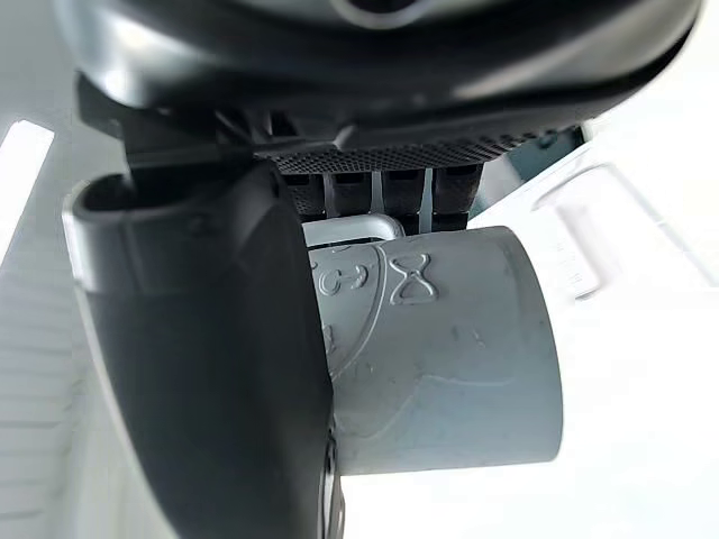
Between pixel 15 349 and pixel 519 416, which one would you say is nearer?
pixel 519 416

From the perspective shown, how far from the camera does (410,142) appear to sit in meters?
0.060

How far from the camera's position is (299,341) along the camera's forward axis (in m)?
0.062

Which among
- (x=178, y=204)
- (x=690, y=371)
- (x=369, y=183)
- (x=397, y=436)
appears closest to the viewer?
(x=178, y=204)

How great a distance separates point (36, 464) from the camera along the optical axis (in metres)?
1.048

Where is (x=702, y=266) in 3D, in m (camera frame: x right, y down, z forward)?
(0.612, -0.015, 0.605)

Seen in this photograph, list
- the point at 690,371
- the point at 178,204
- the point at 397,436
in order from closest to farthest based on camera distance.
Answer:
the point at 178,204 < the point at 397,436 < the point at 690,371

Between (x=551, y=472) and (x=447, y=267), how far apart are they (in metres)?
0.775

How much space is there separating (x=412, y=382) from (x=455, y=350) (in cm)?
1.3

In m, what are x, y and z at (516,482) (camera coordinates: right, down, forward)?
(0.311, 0.428, 0.699)

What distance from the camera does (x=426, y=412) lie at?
0.269 ft

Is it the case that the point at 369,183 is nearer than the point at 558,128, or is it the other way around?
the point at 558,128

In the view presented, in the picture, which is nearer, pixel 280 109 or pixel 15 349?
pixel 280 109

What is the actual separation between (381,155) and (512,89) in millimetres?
36

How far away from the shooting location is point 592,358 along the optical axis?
0.678 metres

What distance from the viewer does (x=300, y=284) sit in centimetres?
6.3

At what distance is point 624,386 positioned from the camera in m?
0.633

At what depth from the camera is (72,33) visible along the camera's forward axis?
0.043 metres

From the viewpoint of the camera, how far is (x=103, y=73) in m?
0.045

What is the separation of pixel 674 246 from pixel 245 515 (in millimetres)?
853

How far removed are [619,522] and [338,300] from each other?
31.11 inches

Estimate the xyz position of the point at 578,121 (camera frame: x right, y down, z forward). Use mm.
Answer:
(39, -28, 62)

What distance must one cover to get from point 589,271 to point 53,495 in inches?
66.25
